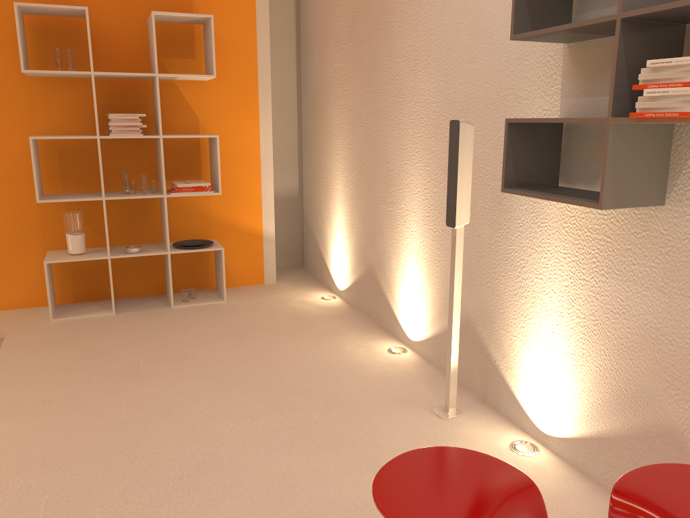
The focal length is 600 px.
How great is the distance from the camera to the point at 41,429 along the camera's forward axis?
2.61 meters

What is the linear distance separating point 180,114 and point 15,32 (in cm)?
115

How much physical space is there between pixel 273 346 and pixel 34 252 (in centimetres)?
198

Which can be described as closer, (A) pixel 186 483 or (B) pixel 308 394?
(A) pixel 186 483

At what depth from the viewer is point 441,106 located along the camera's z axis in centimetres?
300

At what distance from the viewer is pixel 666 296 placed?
1871 mm

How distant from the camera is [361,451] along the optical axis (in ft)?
7.98

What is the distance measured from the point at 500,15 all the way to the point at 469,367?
63.8 inches

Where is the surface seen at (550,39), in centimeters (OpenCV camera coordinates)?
(71, -75, 206)

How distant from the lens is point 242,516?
2.03 m

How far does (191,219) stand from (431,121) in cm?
226

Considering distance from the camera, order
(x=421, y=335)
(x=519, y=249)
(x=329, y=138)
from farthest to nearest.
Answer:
1. (x=329, y=138)
2. (x=421, y=335)
3. (x=519, y=249)

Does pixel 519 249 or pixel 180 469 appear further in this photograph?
pixel 519 249

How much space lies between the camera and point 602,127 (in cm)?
205

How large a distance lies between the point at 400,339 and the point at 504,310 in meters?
1.10

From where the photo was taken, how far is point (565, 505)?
6.87ft

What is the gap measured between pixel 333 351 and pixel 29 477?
170cm

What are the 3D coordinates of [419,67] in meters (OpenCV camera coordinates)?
(0.39, -1.02, 3.17)

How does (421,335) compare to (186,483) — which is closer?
(186,483)

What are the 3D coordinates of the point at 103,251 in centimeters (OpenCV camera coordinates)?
(-170, -5, 420)

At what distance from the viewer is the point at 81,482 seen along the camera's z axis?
2.22 metres

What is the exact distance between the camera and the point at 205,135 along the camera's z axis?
162 inches

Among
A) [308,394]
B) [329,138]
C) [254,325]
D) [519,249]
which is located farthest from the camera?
[329,138]
